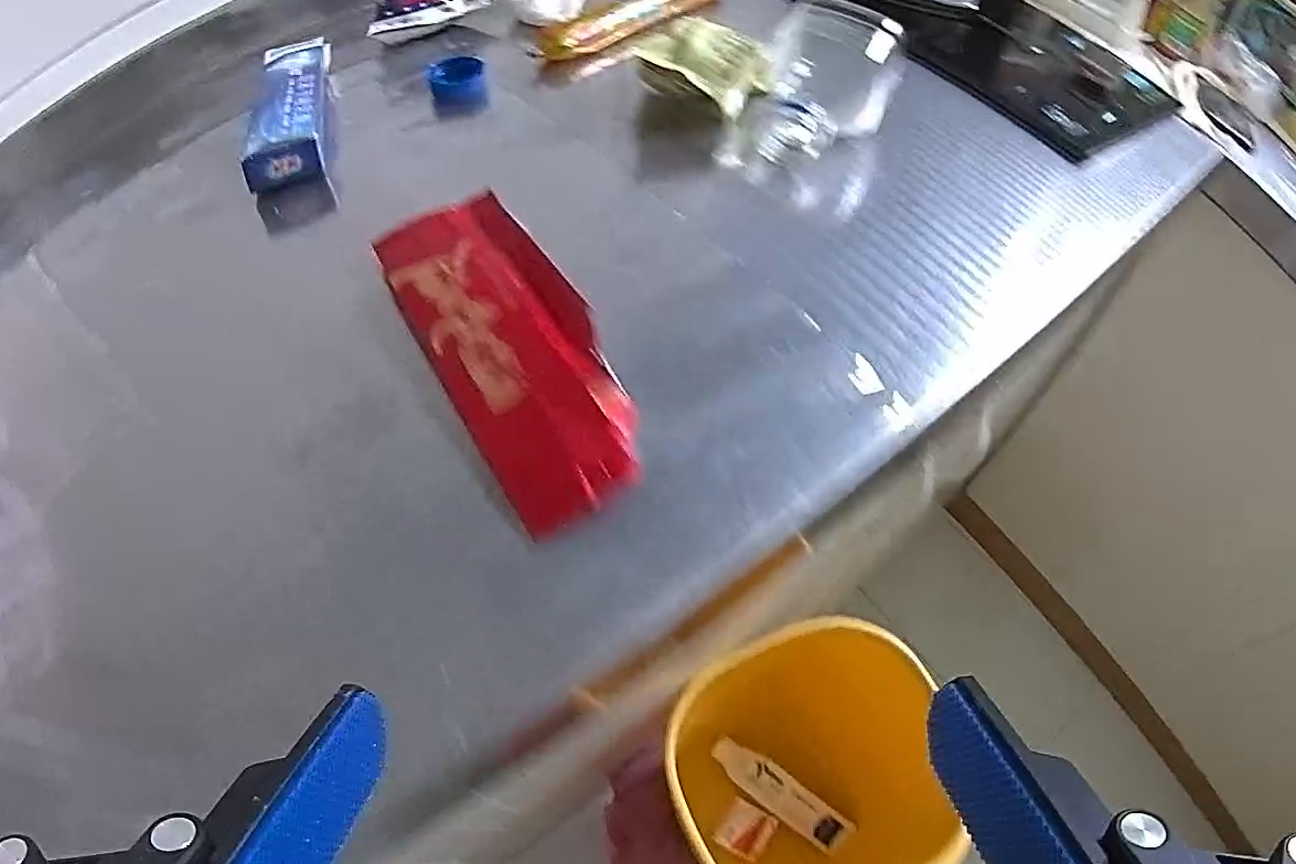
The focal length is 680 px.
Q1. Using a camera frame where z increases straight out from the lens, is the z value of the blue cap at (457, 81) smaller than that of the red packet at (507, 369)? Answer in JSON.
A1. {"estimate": "no"}

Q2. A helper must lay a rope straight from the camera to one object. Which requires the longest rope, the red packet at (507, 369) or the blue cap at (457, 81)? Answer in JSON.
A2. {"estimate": "the blue cap"}

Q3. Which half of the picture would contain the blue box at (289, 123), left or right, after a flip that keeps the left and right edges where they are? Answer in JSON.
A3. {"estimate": "left"}

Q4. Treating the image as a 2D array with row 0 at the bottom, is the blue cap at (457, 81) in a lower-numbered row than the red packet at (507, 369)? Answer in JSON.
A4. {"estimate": "no"}

